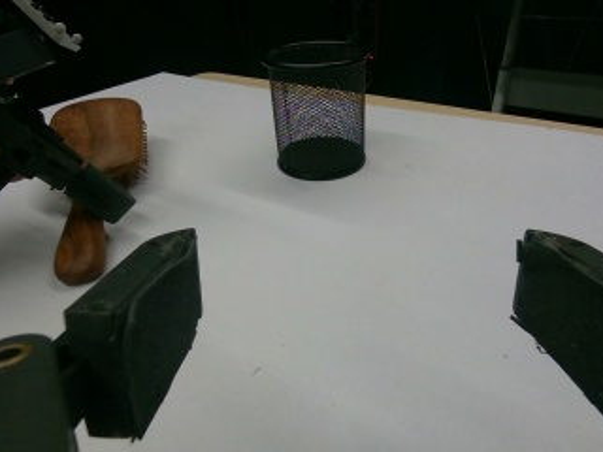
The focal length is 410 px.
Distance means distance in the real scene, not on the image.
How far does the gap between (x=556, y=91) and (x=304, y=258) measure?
1.446 m

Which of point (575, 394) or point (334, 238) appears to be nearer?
point (575, 394)

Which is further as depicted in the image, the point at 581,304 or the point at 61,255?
the point at 61,255

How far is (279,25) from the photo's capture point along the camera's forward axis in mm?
1644

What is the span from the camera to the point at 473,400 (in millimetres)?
179

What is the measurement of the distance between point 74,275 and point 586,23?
185.4 centimetres

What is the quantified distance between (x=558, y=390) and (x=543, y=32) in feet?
5.788

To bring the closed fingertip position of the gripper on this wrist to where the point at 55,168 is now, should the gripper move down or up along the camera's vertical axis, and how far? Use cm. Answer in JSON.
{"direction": "up", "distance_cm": 4.2}

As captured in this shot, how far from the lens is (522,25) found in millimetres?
1527

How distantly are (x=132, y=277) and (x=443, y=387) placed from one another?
0.161 m

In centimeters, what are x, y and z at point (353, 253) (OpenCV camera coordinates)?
(3.5, 1.8, 27.2)

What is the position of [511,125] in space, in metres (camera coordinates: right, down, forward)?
(0.226, -0.109, 0.428)

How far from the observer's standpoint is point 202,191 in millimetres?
356

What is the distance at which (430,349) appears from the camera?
20.4cm

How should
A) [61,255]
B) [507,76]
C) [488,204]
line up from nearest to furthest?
[61,255] → [488,204] → [507,76]

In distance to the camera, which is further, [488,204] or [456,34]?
[456,34]

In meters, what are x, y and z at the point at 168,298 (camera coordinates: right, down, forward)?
(-0.025, 0.014, 0.080)

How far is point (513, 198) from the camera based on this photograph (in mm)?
312

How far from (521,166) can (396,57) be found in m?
1.714

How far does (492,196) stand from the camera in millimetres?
316

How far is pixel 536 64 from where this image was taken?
158.4cm

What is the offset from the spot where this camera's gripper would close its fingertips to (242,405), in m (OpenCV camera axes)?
(-0.041, 0.075, 0.076)

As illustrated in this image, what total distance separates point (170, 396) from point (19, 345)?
0.147 m

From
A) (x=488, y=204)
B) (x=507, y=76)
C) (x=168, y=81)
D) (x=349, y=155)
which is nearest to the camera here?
(x=488, y=204)

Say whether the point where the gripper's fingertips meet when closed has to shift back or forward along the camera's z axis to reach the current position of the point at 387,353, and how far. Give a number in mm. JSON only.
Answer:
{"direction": "forward", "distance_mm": 92}

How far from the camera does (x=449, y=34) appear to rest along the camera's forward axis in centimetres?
172.1

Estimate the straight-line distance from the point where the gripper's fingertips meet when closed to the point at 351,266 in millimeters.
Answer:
152
